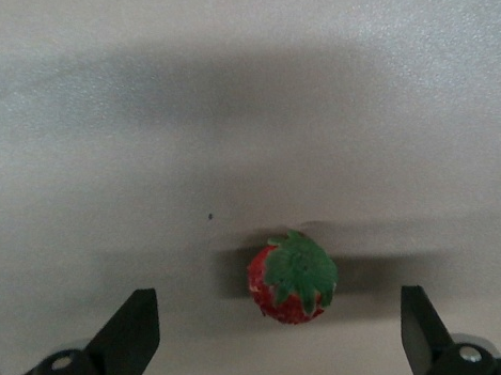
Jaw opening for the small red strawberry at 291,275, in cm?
The true width of the small red strawberry at 291,275 is 3.1 cm.
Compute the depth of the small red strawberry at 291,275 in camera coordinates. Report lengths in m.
The distance between the lens and the small red strawberry at 291,275 is 0.149 m.
